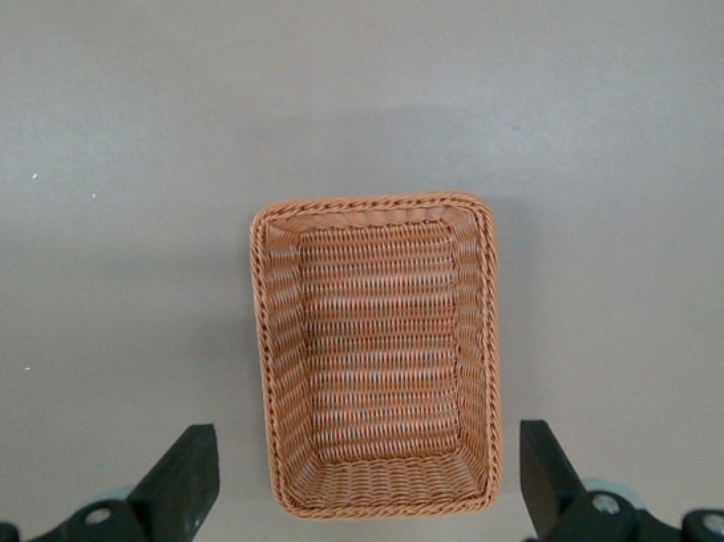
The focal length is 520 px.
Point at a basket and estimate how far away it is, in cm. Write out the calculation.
Position in the image: (375, 287)
Opposite edges: (371, 198), (383, 515)
Size in the image = √((383 − 371)² + (515 − 198)²) = 317 px
Real size ≈ 33.4 cm
Distance = focal length × real size / size in the image = 520 × 33.4 / 317 = 54.8 cm
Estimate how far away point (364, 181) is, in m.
0.56
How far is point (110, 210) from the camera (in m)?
0.57
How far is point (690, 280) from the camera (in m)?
0.56
